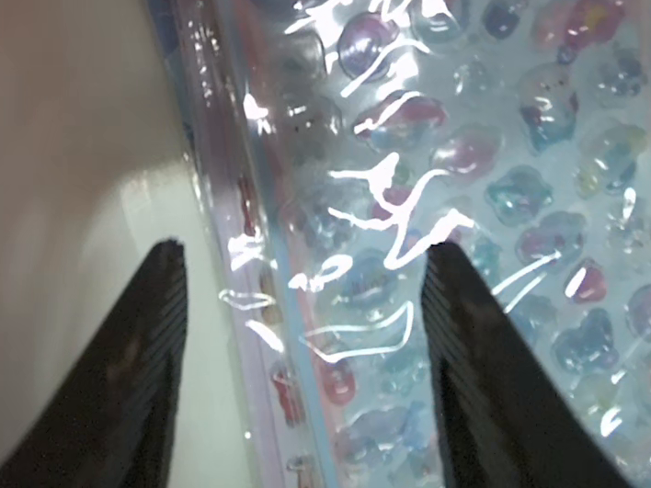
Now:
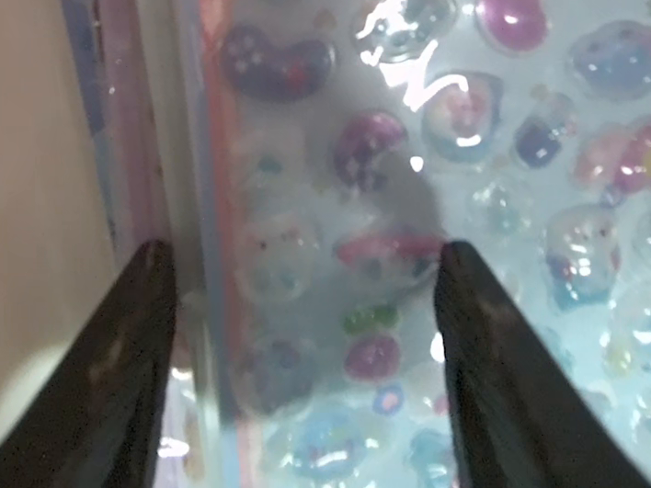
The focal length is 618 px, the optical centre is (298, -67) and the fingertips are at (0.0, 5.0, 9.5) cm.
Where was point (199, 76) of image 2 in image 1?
[228, 3]
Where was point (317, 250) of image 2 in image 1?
[338, 129]
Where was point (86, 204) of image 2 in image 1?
[165, 110]
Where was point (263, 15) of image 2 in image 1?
out of view
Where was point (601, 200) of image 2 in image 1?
[558, 59]
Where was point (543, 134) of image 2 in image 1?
[504, 11]
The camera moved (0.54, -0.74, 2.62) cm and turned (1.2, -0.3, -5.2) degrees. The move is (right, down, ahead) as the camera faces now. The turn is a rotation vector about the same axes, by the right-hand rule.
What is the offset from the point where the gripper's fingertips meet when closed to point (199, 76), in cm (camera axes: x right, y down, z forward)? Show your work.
Same point in image 1: (228, 3)
Lens distortion: small
With the camera's turn undone = (228, 3) rotated by (-1.2, 0.3, 5.2) degrees = (224, 10)
Parallax in y = 10 - 76 = -66 px
Pixels from centre = 10 - (-67) = 77 px
Depth = (focal length × move down - pixels from centre × move ahead) / parallax = (618 × (-0.74) - 77 × 2.62) / (-66) = (-457.32 - 201.74) / (-66) = -659.06 / (-66) = 10.0 cm
Right of the camera = (x - centre x) × depth / focal length = (199 - 298) × 10.0 / 618 = -1.6 cm
Down from the camera = (y - centre y) × depth / focal length = (76 - (-67)) × 10.0 / 618 = 2.3 cm
From the fingertips = (right, down, depth) - fingertips = (-1.6, 2.3, 10.0) - (0.0, 5.0, 9.5) = (-1.6, -2.7, 0.5) cm
Between the fingers? no
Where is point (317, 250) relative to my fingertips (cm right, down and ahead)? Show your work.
Same point in image 1: (338, 129)
Lens distortion: small
With the camera's turn undone = (338, 129) rotated by (-1.2, 0.3, 5.2) degrees = (323, 146)
Parallax in y = 146 - 250 = -104 px
Pixels from centre = 146 - (-67) = 213 px
Depth = (focal length × move down - pixels from centre × move ahead) / parallax = (618 × (-0.74) - 213 × 2.62) / (-104) = (-457.32 - 558.06) / (-104) = -1015.38 / (-104) = 9.8 cm
Right of the camera ≈ 0.3 cm
Down from the camera ≈ 4.7 cm
From the fingertips = (right, down, depth) - fingertips = (0.3, 4.7, 9.8) - (0.0, 5.0, 9.5) = (0.3, -0.3, 0.3) cm
Between the fingers? yes
